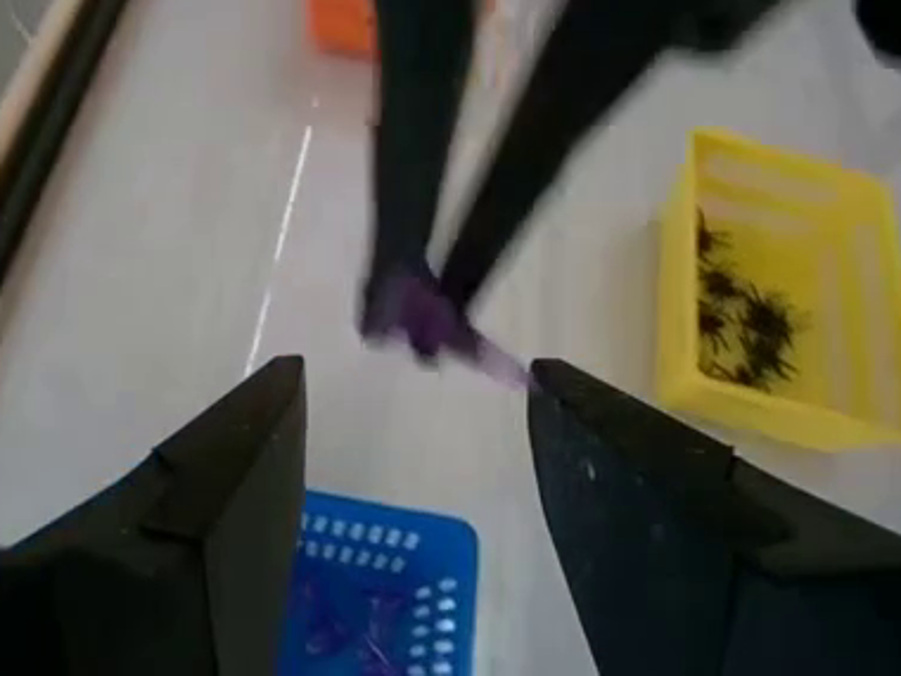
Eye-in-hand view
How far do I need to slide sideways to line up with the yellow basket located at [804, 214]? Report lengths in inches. 9.5 in right
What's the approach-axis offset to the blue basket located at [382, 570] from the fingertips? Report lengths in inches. 6.1 in
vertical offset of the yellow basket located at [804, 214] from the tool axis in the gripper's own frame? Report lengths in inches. 2.7 in down
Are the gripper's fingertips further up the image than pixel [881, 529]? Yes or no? yes
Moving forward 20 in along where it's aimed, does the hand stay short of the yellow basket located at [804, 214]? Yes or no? no
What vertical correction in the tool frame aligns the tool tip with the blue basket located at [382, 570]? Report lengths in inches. 6.8 in down
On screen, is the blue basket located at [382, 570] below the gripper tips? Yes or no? yes
